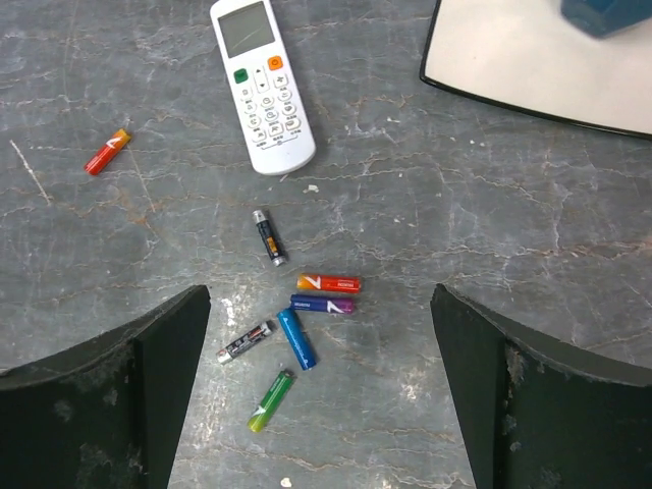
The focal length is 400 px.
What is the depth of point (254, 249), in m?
0.290
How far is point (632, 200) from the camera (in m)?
0.264
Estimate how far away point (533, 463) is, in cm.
8.1
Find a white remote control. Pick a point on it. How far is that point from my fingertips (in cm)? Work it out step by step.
Where the fingertips would meet: at (318, 294), depth ~ 14.9 cm
White remote control: at (279, 138), depth ~ 27.5 cm
Ahead = object depth - fingertip depth = 27.5 - 14.9 = 12.6 cm
Right of the fingertips ~ -2.8 cm
Down from the fingertips ~ -9.2 cm
Total distance = sqrt(ahead**2 + right**2 + down**2) = sqrt(12.6**2 + (-2.8)**2 + (-9.2)**2) = 15.9 cm
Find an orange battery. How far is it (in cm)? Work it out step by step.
Position in the image: (120, 138)
Edges: (89, 172), (125, 132)
Size in pixels = sqrt((125 - 89)**2 + (172 - 132)**2) = 54 px
Real size ~ 4.1 cm
Depth = focal length * real size / size in pixels = 400 * 4.1 / 54 = 30.4 cm
